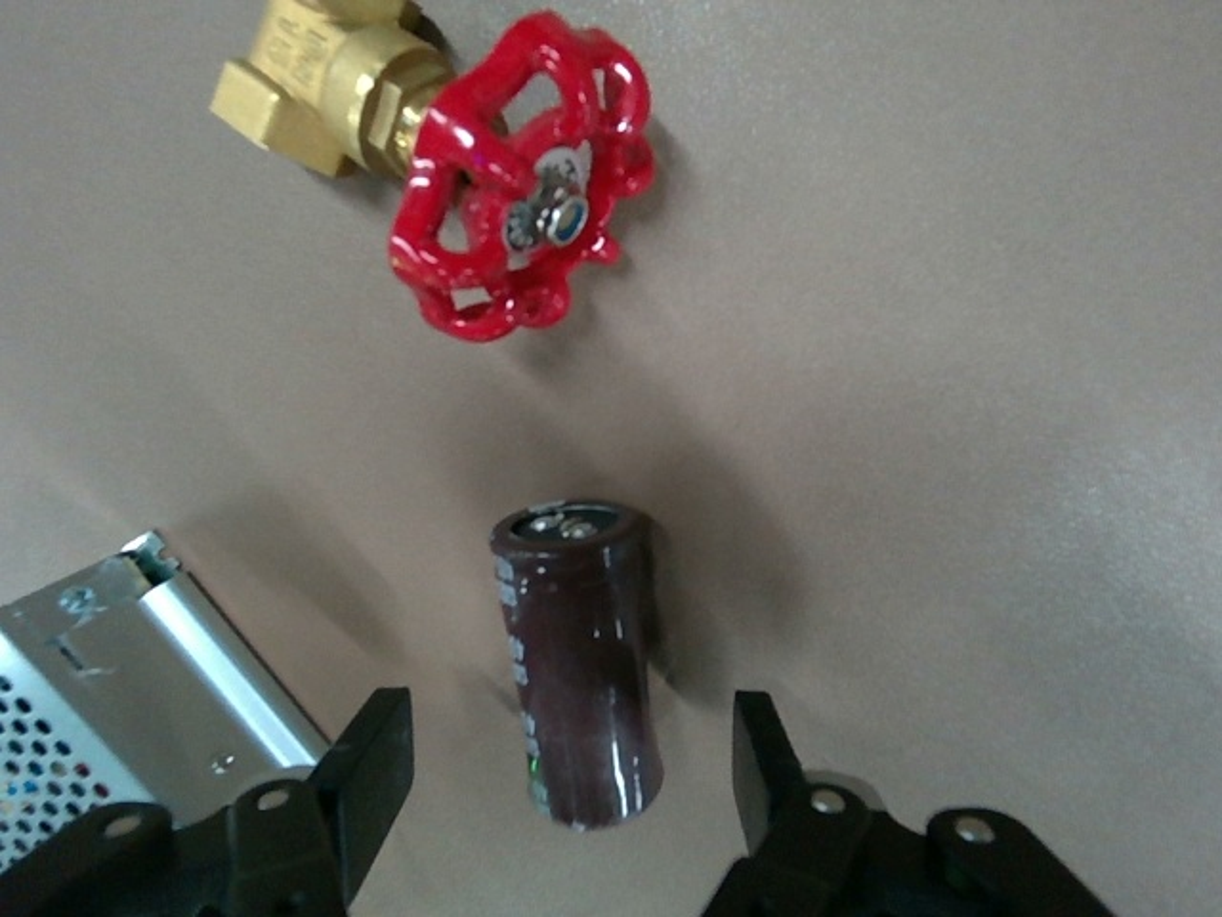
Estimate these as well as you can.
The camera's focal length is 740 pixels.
<question>Before I do anything, I need to know how wide the dark brown electrolytic capacitor near (579, 660) is.
[A] 2.7cm
[B] 1.7cm
[C] 0.7cm
[D] 1.1cm</question>
<answer>A</answer>
<question>Estimate the real-world distance between the dark brown electrolytic capacitor near (579, 660) and the red valve near (526, 182).
[A] 4.9cm
[B] 2.8cm
[C] 14.6cm
[D] 8.4cm</question>
<answer>D</answer>
<question>Which one is more distant from the lens: the red valve near (526, 182) or the dark brown electrolytic capacitor near (579, 660)?
[A] the red valve
[B] the dark brown electrolytic capacitor</question>
<answer>B</answer>
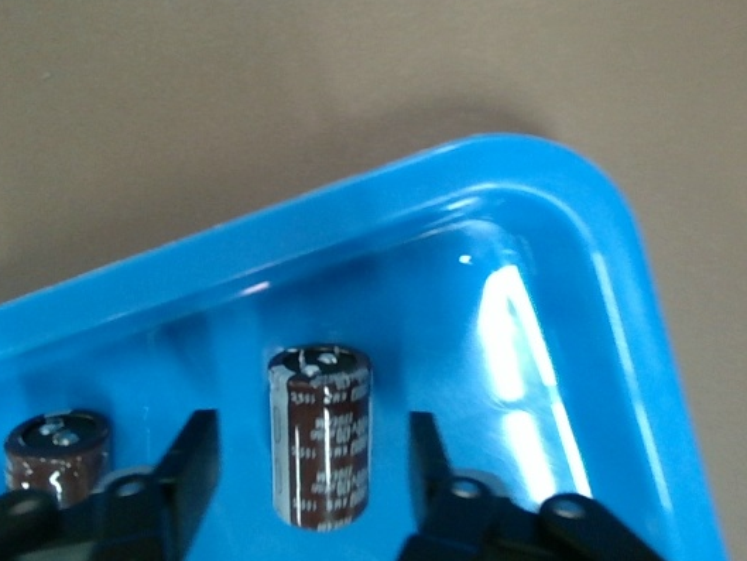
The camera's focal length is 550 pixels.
<question>Before I do anything, I need to know how wide the upright brown electrolytic capacitor near (321, 435) is. (Unit: centimetres)</question>
<answer>2.8cm.</answer>
